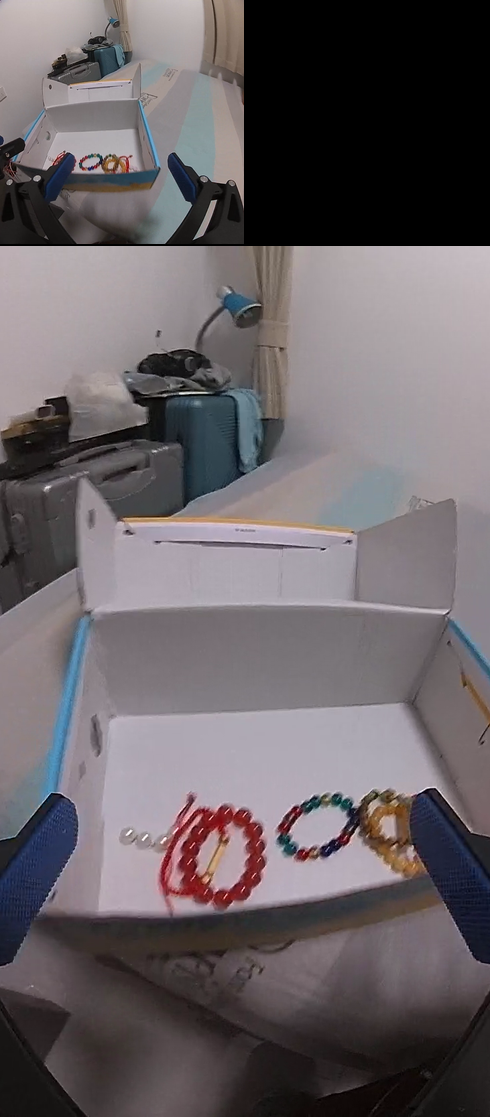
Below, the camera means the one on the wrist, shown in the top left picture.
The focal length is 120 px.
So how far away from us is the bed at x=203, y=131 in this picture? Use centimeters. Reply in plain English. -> From the viewpoint of this photo, the bed at x=203, y=131 is 37.6 cm away.
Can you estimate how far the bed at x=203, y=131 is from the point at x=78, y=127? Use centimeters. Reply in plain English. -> A straight line from the point at x=78, y=127 to the bed at x=203, y=131 would be 48.6 cm long.
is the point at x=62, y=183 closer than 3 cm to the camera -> No.
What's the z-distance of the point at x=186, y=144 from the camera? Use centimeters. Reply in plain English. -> The estimated depth of the point at x=186, y=144 from the camera is 33.8 cm.
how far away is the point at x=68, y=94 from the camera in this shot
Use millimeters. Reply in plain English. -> The distance between the lens and the point at x=68, y=94 is 565 mm.
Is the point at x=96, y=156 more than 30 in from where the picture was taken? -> No.
